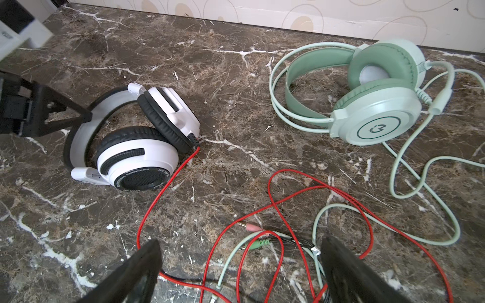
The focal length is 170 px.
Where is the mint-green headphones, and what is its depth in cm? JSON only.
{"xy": [378, 110], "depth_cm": 21.2}
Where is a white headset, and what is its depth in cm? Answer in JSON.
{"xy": [137, 155], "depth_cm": 21.7}
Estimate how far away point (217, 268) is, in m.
0.231
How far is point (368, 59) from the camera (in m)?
0.272
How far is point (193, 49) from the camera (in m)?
0.407
